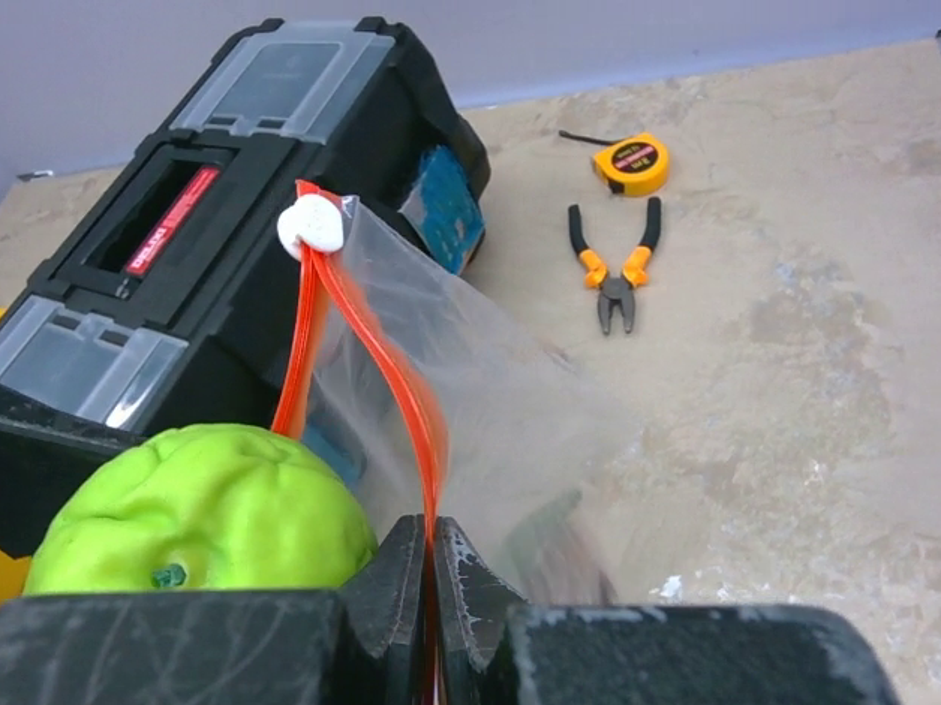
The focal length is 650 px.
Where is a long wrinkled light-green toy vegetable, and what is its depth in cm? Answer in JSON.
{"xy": [218, 509], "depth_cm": 10.5}
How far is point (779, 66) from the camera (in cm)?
61.1
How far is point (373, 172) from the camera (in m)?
0.42
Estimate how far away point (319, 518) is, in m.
0.11
